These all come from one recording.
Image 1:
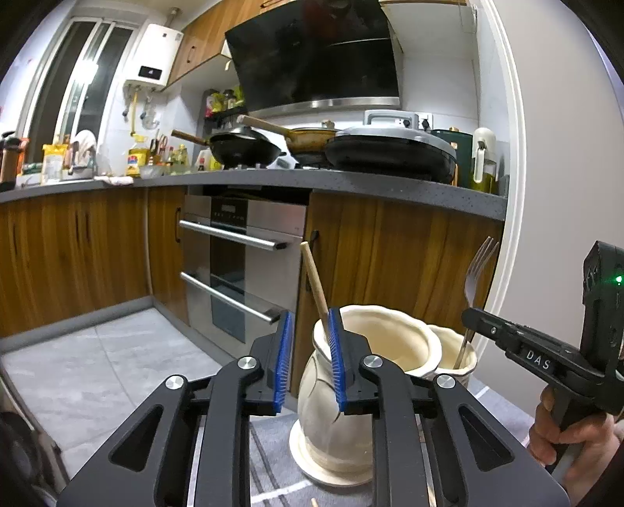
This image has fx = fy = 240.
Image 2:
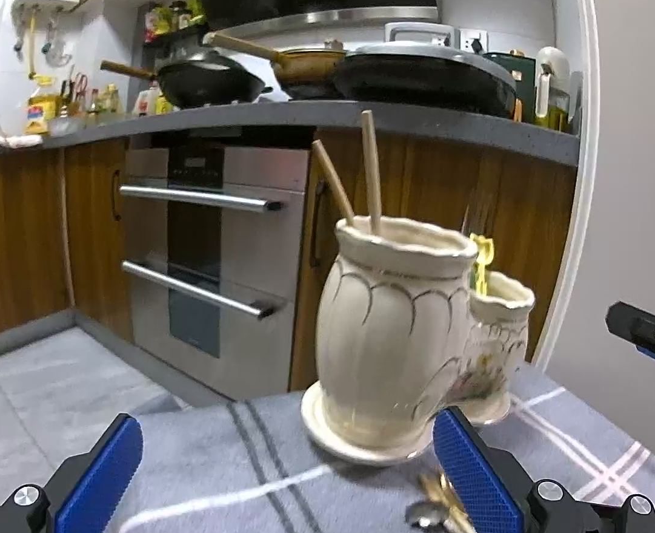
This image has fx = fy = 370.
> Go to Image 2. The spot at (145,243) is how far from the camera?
The camera is 92 centimeters from the spot at (145,243).
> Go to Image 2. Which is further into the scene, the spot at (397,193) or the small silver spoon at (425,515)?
I think the spot at (397,193).
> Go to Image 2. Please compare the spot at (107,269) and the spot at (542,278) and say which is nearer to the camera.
The spot at (542,278) is closer.
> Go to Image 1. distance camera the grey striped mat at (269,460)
The grey striped mat at (269,460) sits about 17 centimeters away.
